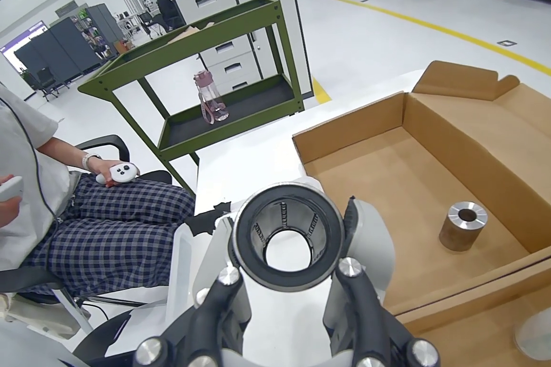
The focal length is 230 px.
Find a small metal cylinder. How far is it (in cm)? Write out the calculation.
Location: (467, 219)
Edges: (447, 247), (476, 203)
Size in the image = sqrt((476 - 447)^2 + (247 - 203)^2) = 53 px
Real size: about 6.0 cm
Distance = focal length * real size / size in the image = 230 * 6.0 / 53 = 26.0 cm
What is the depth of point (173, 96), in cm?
262.7
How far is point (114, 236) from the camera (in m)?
0.544
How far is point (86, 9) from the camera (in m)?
3.793
